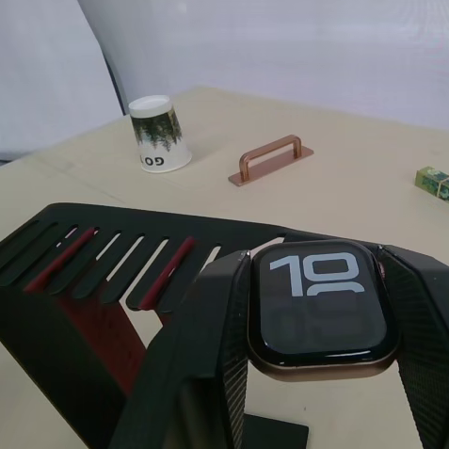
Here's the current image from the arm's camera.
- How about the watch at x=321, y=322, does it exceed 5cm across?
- no
